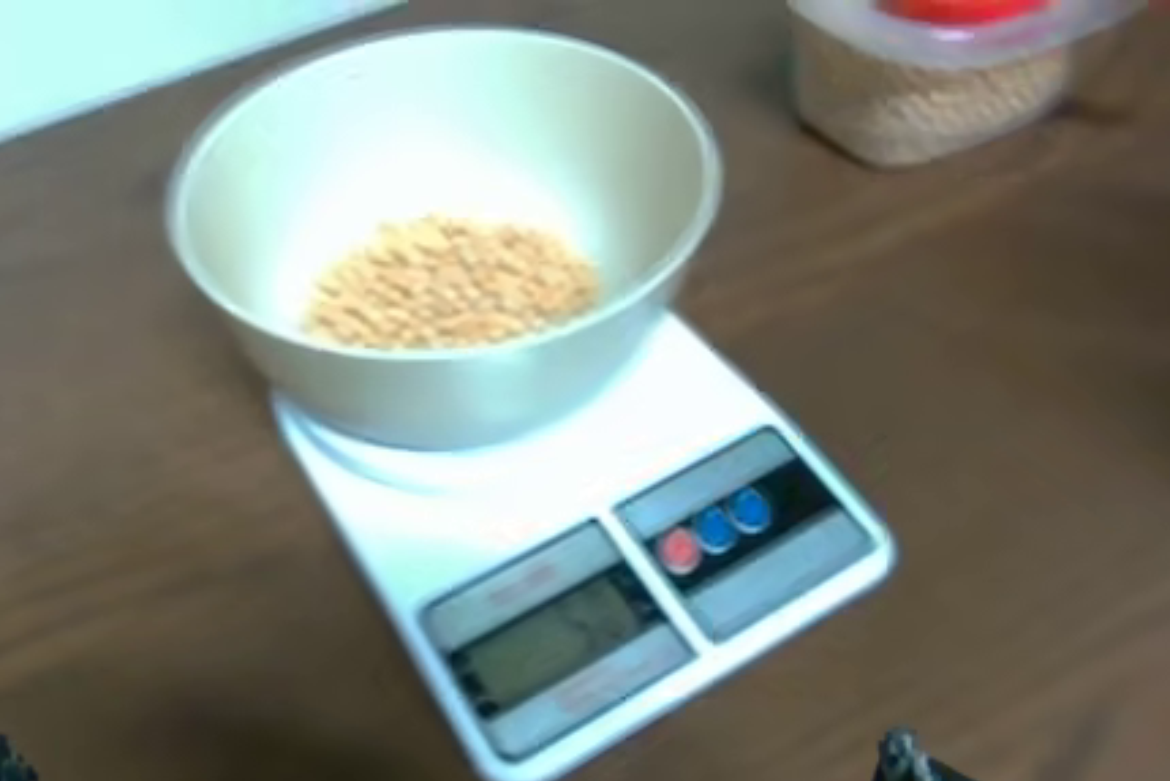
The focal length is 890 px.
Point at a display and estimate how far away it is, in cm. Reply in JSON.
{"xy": [564, 635], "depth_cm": 26.6}
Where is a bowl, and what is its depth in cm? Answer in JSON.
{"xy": [485, 123], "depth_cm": 33.1}
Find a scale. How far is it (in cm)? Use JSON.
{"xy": [599, 556], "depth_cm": 27.9}
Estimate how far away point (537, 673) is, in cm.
26.0
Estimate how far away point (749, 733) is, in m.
0.26
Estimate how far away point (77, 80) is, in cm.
49.6
